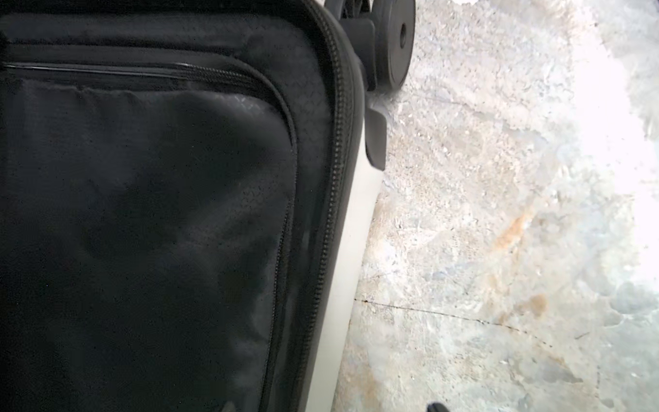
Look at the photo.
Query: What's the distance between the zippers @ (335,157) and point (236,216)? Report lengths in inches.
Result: About 2.0 in
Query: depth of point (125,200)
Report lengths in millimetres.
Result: About 160 mm
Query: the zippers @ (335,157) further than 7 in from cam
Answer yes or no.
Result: No
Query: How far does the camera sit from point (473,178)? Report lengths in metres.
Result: About 0.202 m
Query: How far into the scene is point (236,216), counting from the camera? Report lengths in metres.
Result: About 0.135 m
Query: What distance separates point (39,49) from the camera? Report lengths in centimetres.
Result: About 17.7 cm
